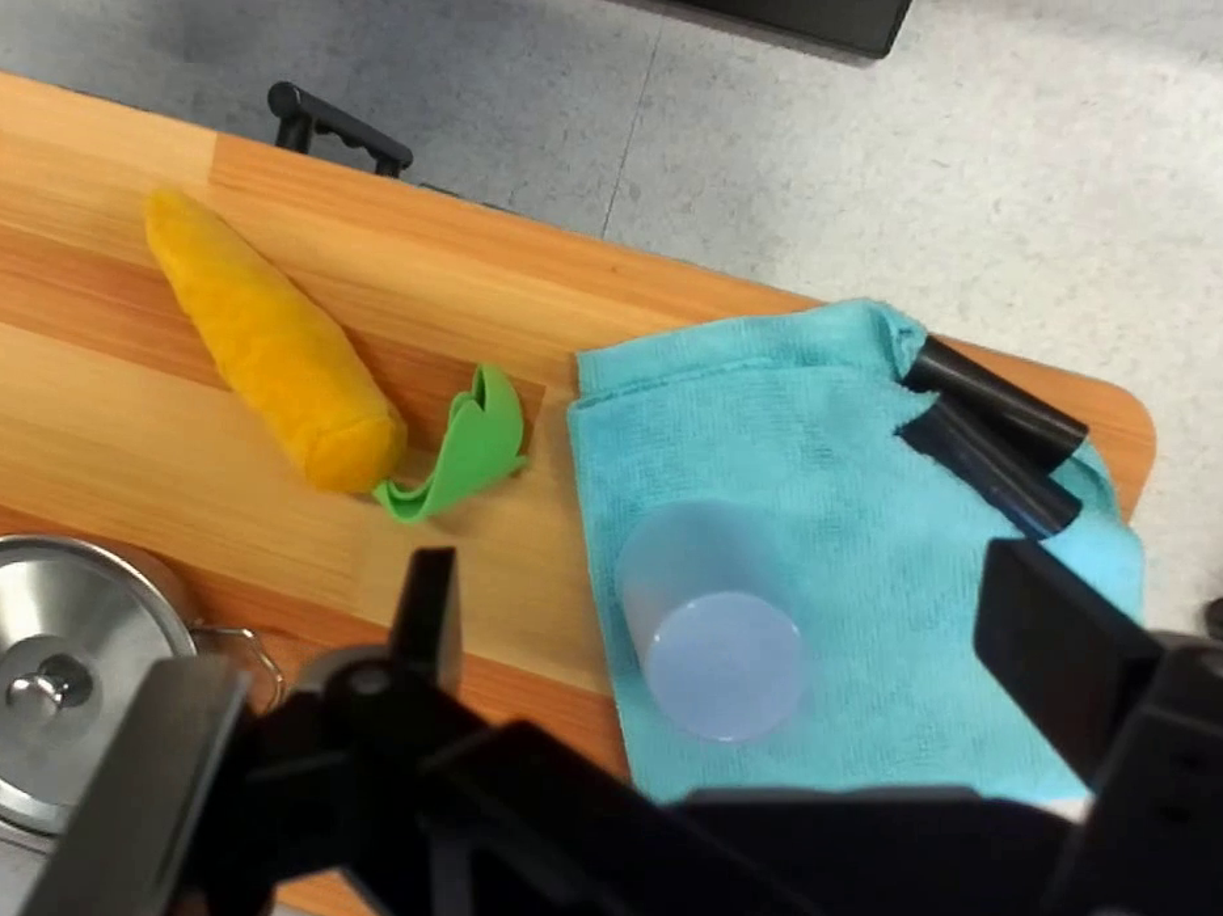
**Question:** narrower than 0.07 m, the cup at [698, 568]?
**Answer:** Yes

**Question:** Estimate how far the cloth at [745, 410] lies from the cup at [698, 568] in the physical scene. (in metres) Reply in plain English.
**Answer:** The Euclidean distance from the cup at [698, 568] to the cloth at [745, 410] measures 0.061 m.

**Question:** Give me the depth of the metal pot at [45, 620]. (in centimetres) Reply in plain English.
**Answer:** The range from the camera to the metal pot at [45, 620] is 29.4 cm.

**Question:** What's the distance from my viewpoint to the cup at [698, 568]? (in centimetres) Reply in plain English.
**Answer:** In camera coordinates, the cup at [698, 568] has a depth of 24.3 cm.

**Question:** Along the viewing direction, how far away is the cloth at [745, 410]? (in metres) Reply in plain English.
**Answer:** The camera sees the cloth at [745, 410] at a depth of 0.282 m.

